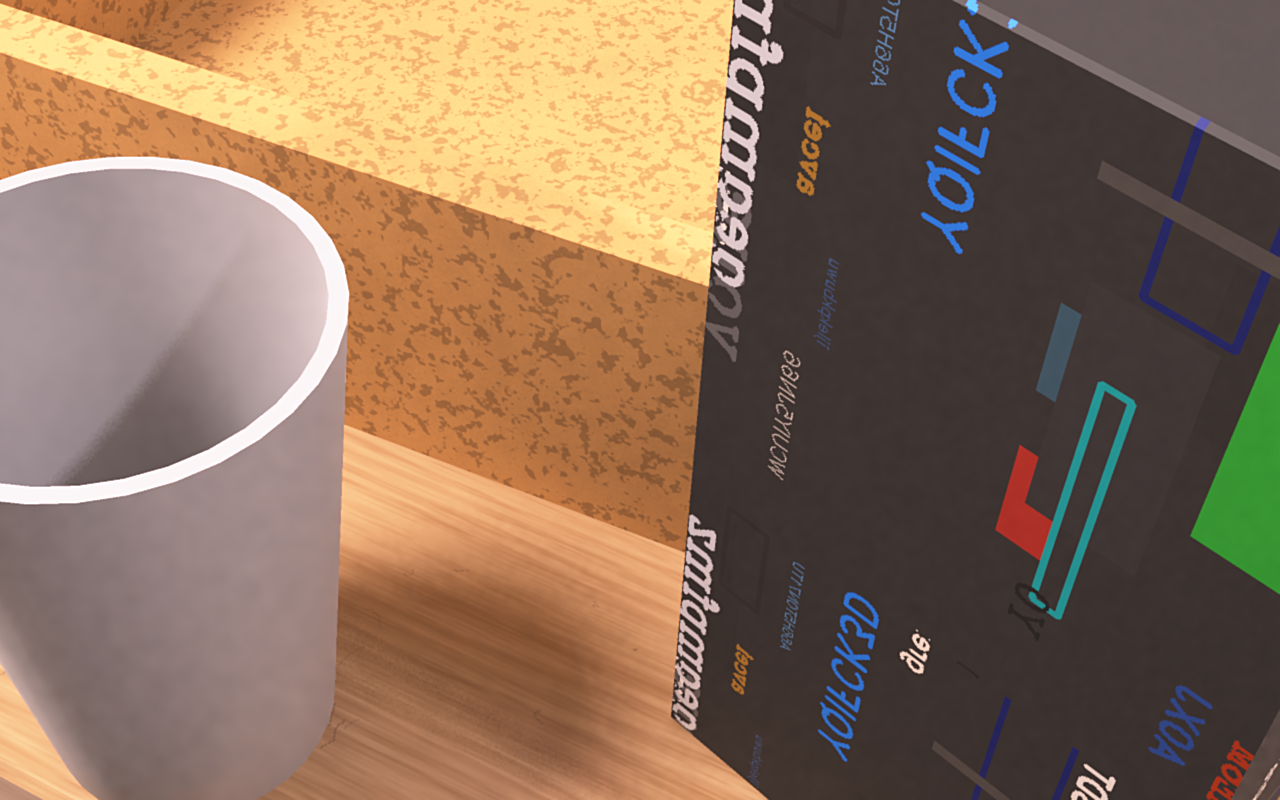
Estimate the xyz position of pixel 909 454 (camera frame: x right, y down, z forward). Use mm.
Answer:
(37, 7, 235)

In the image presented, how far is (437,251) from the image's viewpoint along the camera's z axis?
12.93 inches

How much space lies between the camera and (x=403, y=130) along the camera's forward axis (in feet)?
1.473

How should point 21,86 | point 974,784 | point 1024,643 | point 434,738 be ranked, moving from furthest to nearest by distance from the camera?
point 21,86, point 434,738, point 974,784, point 1024,643

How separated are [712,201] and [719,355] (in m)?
0.183

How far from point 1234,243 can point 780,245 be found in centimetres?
6.9

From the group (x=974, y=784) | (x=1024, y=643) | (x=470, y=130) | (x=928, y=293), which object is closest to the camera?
(x=928, y=293)

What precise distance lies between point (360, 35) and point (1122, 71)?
0.333m

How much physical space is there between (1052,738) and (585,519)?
0.460 ft

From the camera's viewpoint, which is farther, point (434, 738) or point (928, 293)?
point (434, 738)

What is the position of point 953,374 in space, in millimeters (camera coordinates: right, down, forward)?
(40, -3, 220)

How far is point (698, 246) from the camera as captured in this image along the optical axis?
0.311 meters

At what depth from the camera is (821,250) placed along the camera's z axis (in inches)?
8.90

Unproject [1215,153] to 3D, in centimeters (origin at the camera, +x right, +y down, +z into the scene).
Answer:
(5.8, -2.5, 17.4)

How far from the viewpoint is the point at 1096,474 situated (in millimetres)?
210

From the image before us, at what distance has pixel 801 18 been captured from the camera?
0.679 feet

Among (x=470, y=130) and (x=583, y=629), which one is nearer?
(x=583, y=629)

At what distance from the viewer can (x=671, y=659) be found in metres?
0.339

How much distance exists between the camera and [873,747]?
280 mm

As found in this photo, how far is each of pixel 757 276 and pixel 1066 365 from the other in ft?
0.166

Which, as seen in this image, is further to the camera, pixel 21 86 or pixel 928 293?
pixel 21 86

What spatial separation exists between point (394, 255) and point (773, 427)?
0.110 meters

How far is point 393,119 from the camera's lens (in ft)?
1.483
